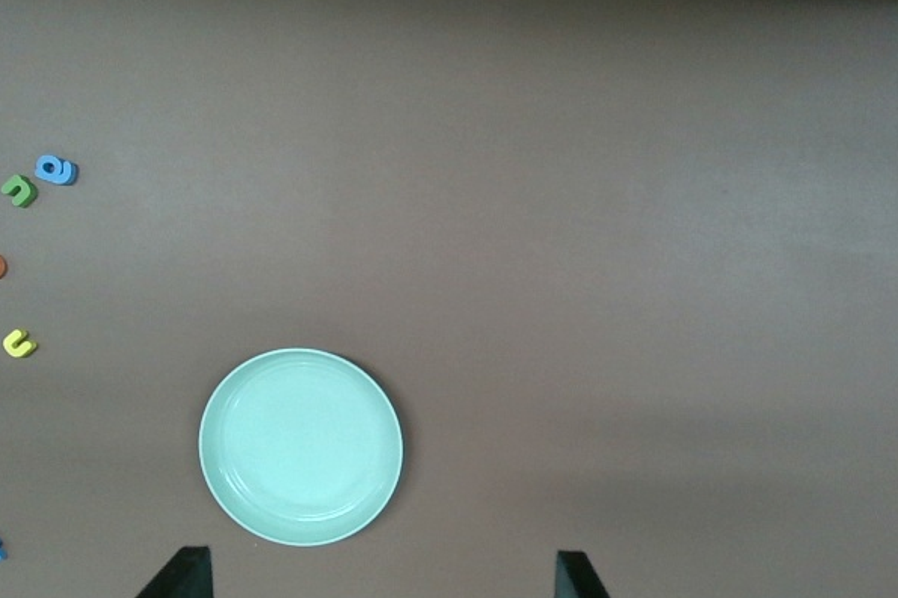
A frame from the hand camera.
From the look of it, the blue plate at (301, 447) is 587 millimeters from the camera.
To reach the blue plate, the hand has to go left.
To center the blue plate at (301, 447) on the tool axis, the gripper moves 113 millimeters to the left and 86 millimeters down.
